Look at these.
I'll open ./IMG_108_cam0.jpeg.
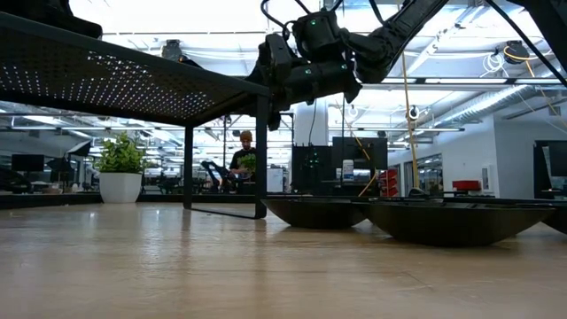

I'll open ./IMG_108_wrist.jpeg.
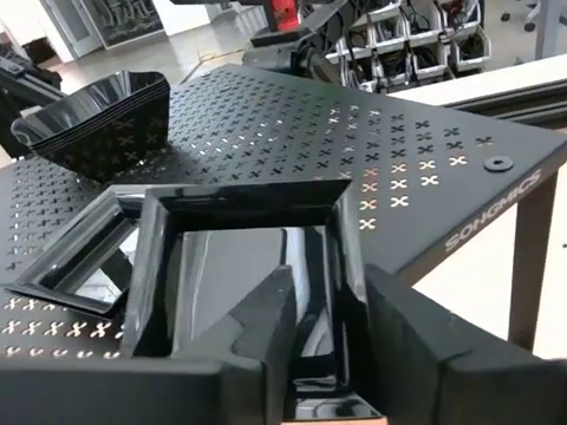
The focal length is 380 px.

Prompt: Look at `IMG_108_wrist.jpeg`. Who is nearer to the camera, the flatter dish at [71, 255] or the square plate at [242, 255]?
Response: the square plate

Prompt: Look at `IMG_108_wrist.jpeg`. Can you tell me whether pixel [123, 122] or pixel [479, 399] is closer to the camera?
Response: pixel [479, 399]

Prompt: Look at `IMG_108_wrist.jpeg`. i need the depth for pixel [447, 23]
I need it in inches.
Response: 66.9 in

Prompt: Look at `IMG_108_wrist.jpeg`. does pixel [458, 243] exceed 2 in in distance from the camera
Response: yes

